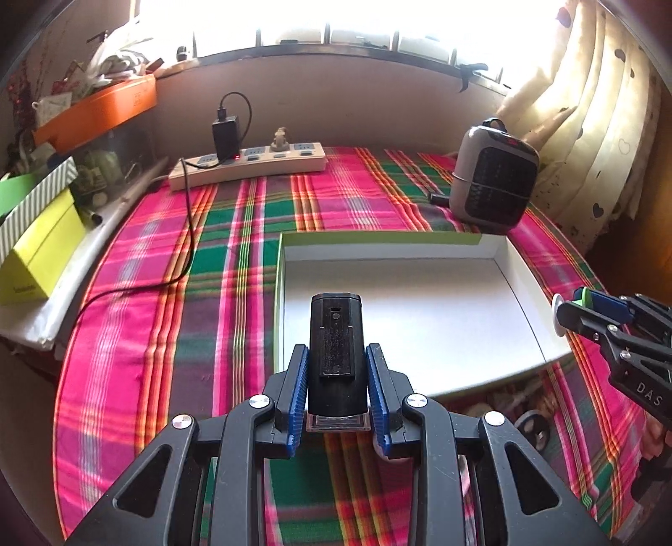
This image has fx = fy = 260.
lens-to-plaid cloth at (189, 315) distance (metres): 0.196
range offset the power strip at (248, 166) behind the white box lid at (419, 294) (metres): 0.120
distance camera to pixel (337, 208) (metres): 0.304
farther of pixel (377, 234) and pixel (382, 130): pixel (382, 130)
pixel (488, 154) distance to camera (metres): 0.234
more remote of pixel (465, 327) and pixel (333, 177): pixel (333, 177)
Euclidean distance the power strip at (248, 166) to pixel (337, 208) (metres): 0.163
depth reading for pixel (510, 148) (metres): 0.222
